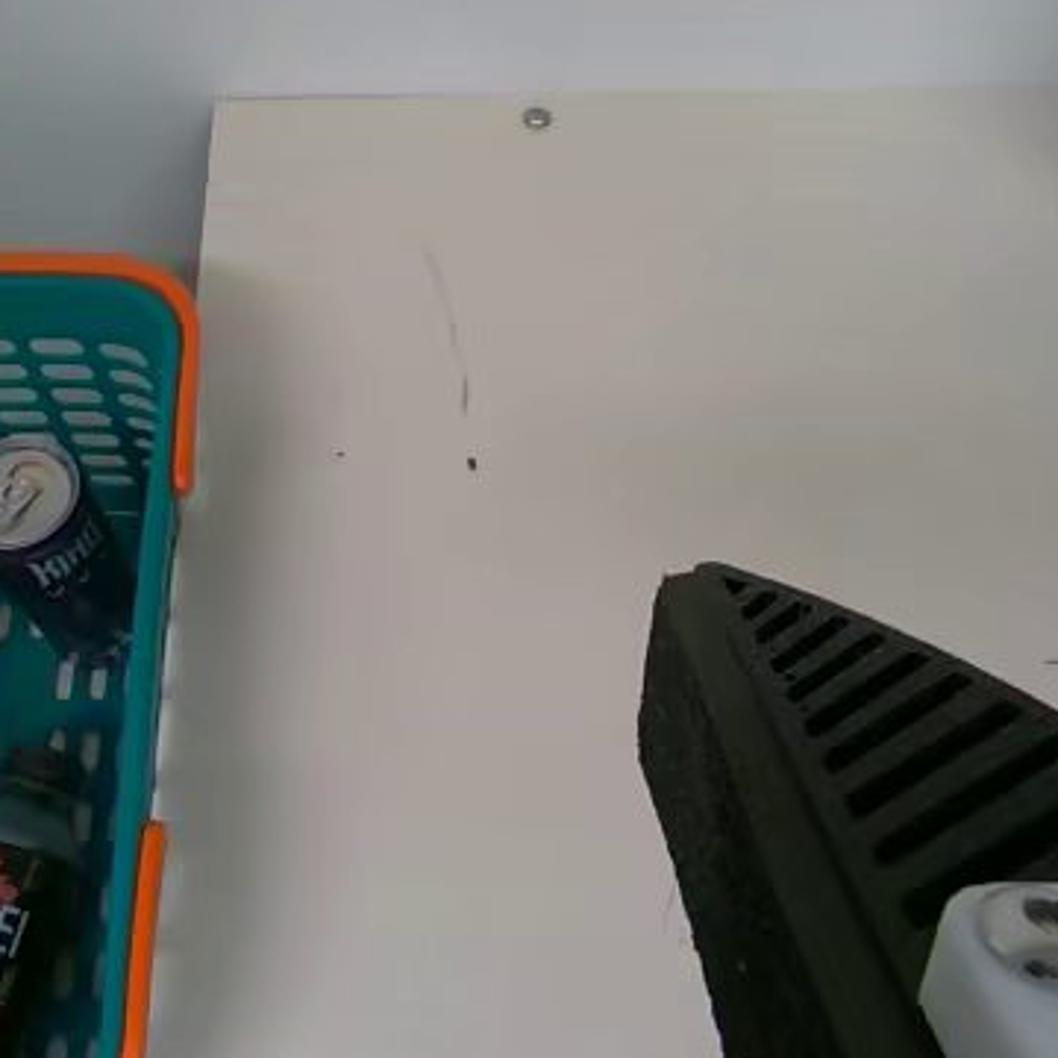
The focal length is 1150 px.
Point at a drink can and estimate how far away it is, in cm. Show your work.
Pixel: (27, 512)
Edge pixels: (2, 577), (105, 515)
Apparent size = sqrt((105 - 2)^2 + (577 - 515)^2) = 120 px
Actual size: about 5.1 cm
Depth = focal length * actual size / apparent size = 1150 * 5.1 / 120 = 48.9 cm
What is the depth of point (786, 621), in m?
0.109
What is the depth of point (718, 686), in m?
0.100
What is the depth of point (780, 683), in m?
0.099
